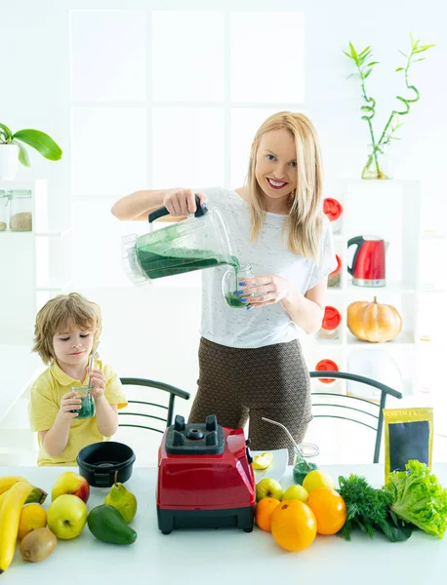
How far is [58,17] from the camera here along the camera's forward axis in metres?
3.54

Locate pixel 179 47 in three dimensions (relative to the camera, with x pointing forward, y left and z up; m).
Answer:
(3.71, 0.22, 1.19)

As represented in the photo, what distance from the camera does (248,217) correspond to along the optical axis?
207 cm

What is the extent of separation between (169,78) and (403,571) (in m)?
2.88

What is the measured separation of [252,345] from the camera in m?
2.07

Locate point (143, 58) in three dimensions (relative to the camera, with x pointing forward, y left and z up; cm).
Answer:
(371, 39, 113)

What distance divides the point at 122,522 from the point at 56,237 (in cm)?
244

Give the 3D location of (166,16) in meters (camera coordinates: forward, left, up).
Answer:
(3.67, 0.27, 1.33)

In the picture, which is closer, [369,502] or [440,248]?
[369,502]

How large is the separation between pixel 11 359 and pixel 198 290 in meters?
1.05

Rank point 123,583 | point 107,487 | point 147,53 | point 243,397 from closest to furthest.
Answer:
point 123,583 → point 107,487 → point 243,397 → point 147,53

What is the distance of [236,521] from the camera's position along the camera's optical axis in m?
1.49

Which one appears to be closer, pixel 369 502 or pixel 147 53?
pixel 369 502

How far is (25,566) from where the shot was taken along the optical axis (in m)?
1.37

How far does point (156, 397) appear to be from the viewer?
390 centimetres

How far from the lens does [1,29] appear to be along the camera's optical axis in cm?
354

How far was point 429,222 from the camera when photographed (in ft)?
12.4

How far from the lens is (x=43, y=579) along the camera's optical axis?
4.38 ft

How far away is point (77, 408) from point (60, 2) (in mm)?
2426

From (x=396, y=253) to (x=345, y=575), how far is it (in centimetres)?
269

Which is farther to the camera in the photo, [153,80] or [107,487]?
[153,80]

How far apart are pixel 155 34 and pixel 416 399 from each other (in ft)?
7.08

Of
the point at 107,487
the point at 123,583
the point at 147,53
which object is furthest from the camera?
the point at 147,53
